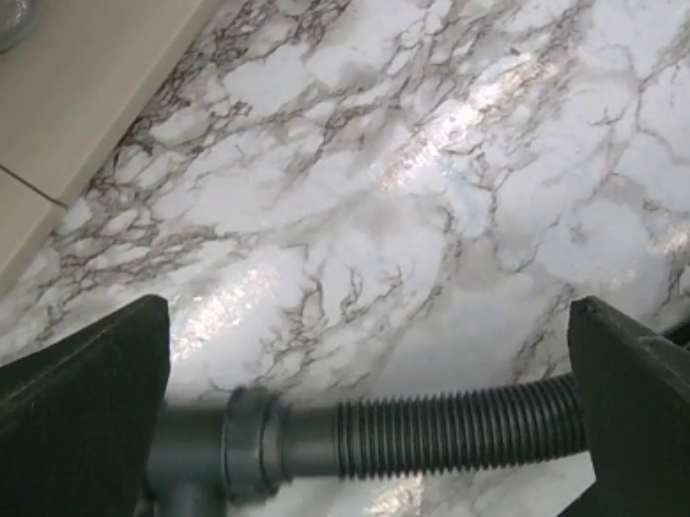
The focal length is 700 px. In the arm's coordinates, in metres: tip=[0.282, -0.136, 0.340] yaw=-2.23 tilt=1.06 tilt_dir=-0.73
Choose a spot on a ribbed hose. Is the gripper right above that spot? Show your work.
Ribbed hose: at (404, 432)
Spot straight below the gripper: (326, 341)
Gap right in the picture ≈ 0.039 m
Gap up in the picture ≈ -0.048 m
Picture right, in the arm's axes = (cos(yaw), sin(yaw)) = (cos(-2.23), sin(-2.23)) = (-0.612, -0.790)
Picture up, in the arm's axes = (-sin(yaw), cos(yaw)) = (0.790, -0.612)
Move = gap right × picture right + gap up × picture up = 0.039 × (-0.612, -0.790) + (-0.048) × (0.790, -0.612) = (-0.062, -0.001) m
Target = tip + move = (0.282, -0.136) + (-0.062, -0.001) = (0.220, -0.137) m
Length of the move = √((-0.062)² + (-0.001)²) = 0.062 m
Lined up (within 0.02 m)? 0.062 ≥ 0.02, so no
